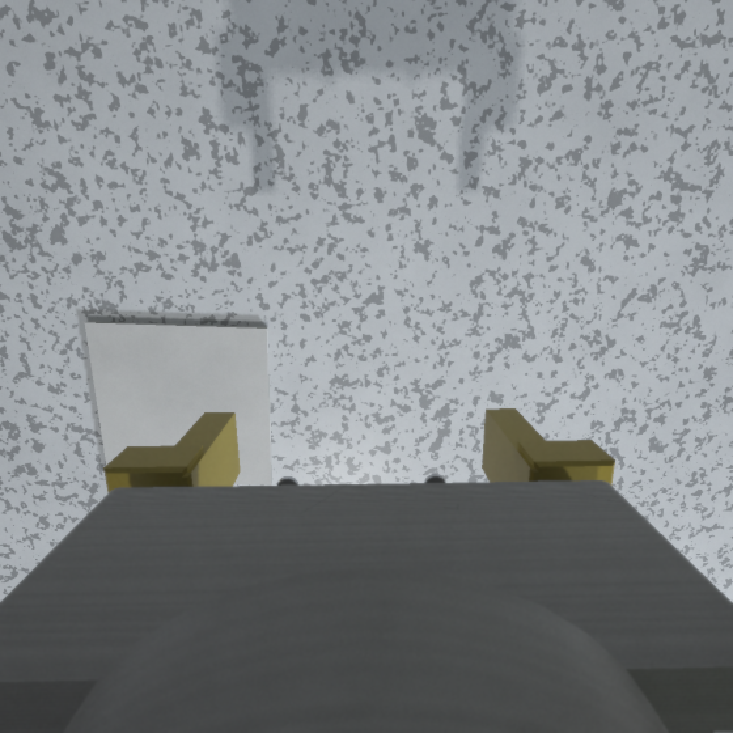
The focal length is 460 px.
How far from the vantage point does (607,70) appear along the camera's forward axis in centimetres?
21.6

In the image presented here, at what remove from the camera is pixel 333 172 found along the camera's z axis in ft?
0.75

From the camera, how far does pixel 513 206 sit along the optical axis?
0.23 meters

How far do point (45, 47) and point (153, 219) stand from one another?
0.276 ft

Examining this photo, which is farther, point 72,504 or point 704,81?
point 72,504

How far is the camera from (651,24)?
211 millimetres

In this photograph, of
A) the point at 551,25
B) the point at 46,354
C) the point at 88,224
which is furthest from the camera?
the point at 46,354

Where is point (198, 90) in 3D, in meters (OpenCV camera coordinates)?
(-0.079, -0.130, 0.217)

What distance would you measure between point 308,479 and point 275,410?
0.05 m

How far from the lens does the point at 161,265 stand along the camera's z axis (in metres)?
0.24

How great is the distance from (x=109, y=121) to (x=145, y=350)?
0.11 metres

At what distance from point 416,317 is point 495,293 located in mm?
44

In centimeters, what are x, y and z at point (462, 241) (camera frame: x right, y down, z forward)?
(5.0, -6.5, 23.9)

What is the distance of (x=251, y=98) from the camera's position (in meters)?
0.22

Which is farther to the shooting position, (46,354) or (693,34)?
(46,354)

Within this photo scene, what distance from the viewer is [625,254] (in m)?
0.24

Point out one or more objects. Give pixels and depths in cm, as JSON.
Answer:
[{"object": "tile", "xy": [181, 385], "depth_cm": 25.7}]

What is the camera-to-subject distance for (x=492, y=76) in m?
0.22
